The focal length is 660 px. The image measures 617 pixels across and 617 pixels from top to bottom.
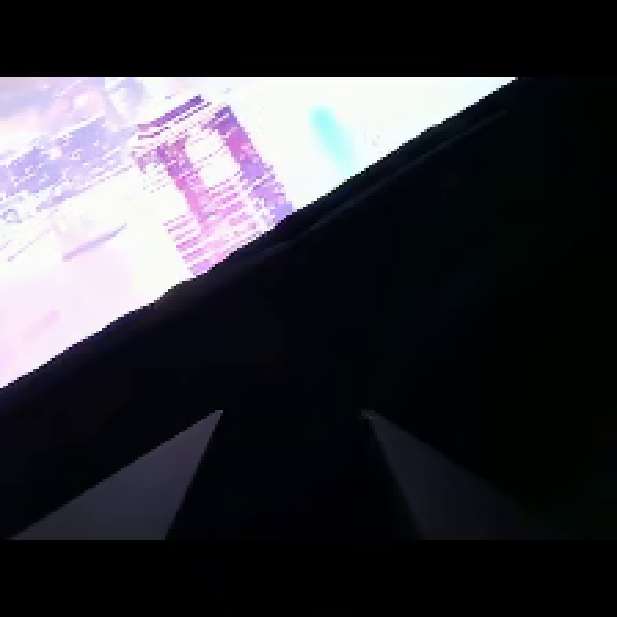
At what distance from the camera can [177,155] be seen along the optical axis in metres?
0.416

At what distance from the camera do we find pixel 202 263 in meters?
0.398

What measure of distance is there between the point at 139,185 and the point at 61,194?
4.9cm

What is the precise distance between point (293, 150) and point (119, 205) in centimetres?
11.3

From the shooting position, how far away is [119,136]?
42.1 cm

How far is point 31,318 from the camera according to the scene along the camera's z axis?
394 mm

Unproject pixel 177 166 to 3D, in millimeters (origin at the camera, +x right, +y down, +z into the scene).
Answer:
(-69, -96, 414)

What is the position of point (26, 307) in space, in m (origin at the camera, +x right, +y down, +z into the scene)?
(-0.156, -0.007, 0.396)

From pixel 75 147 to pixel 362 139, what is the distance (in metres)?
0.181

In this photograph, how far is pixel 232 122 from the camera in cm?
41.9

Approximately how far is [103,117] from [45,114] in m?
0.038

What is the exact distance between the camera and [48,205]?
1.350 ft

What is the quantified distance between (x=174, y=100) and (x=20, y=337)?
17.7 centimetres

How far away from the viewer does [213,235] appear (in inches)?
15.82

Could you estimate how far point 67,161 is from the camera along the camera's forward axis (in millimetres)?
418

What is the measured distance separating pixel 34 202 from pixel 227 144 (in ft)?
0.412

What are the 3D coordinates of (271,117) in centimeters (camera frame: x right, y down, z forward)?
(-1.1, -13.1, 42.8)

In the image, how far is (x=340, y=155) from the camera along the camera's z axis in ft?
1.334
